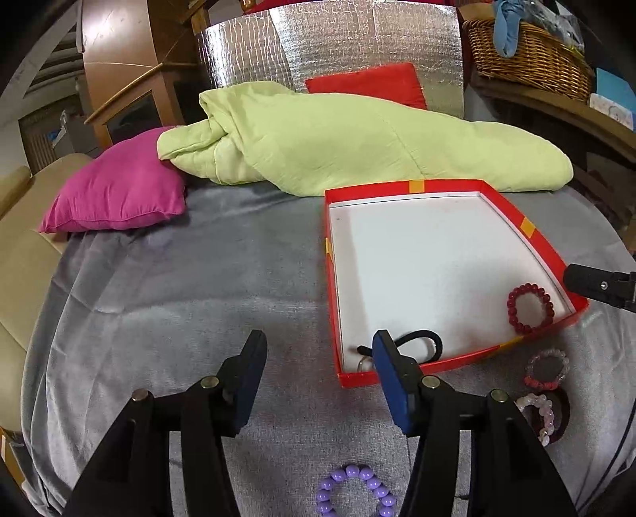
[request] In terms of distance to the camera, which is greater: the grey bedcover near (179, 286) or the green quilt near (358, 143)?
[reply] The green quilt.
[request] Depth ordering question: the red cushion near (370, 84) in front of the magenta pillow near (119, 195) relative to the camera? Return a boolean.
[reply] False
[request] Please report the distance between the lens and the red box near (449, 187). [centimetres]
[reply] Approx. 32.7 cm.
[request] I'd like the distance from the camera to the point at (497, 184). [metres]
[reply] Approx. 0.325 m.
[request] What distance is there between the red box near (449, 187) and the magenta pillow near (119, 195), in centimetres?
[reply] Approx. 60.3 cm.
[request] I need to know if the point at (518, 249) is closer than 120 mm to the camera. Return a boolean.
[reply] False
